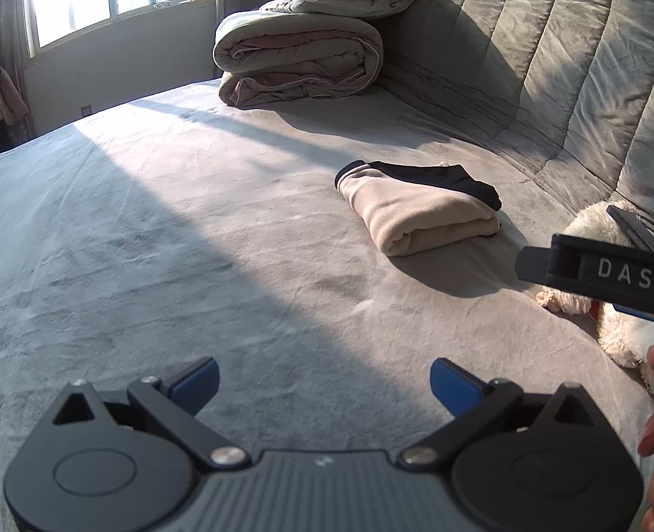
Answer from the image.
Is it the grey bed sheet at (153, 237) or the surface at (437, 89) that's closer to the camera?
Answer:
grey bed sheet at (153, 237)
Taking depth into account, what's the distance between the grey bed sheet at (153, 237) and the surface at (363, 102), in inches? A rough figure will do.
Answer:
27
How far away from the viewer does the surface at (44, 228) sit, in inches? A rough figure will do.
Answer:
18
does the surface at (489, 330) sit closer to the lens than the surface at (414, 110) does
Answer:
Yes.
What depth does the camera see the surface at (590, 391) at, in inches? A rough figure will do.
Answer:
10
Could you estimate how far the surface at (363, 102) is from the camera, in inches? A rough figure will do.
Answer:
33
